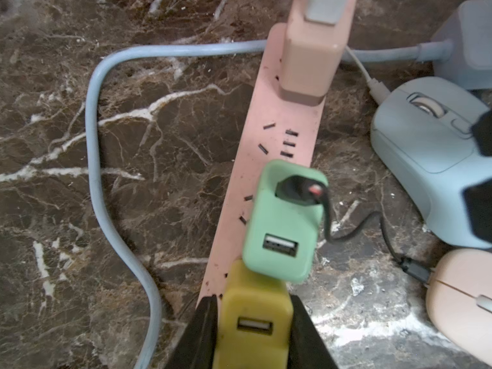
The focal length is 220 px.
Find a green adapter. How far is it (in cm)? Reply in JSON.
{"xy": [284, 223], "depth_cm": 7.8}
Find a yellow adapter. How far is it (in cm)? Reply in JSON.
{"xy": [252, 347], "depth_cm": 7.3}
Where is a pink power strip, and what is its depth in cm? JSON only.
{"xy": [280, 131], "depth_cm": 13.1}
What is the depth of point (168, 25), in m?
0.174
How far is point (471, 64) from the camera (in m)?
0.131
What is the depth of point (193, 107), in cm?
16.5
